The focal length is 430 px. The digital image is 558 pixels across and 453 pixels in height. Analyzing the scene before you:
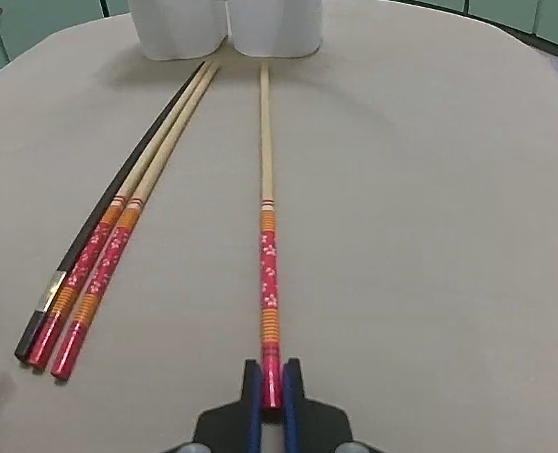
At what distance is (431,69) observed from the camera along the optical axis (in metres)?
0.28

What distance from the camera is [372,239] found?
0.540 ft

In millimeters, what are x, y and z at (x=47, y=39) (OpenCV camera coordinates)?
(-281, -239, 432)

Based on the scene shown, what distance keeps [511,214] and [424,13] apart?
0.28 metres

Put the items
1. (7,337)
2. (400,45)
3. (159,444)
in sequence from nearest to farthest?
1. (159,444)
2. (7,337)
3. (400,45)

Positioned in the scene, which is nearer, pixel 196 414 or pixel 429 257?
pixel 196 414

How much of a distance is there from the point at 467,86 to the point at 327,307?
20.2 centimetres

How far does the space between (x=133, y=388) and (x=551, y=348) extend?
0.14m

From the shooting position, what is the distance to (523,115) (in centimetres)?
23.2

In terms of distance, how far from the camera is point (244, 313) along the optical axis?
0.14 meters

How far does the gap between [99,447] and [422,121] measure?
0.720 ft

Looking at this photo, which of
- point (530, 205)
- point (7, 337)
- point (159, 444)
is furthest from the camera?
point (530, 205)

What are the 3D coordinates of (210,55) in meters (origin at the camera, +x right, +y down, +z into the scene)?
(-0.052, -0.134, 0.308)

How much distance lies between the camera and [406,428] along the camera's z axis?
0.364 ft

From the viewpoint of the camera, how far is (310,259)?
16.0cm

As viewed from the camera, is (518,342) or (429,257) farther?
(429,257)

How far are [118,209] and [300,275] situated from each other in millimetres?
91

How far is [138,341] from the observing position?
13.8 centimetres

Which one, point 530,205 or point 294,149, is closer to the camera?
point 530,205

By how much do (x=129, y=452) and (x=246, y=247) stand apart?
0.09 meters

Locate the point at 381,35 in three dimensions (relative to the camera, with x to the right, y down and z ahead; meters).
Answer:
(0.085, -0.161, 0.322)

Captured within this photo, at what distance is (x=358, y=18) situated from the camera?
0.35m

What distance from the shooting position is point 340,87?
25.6 cm
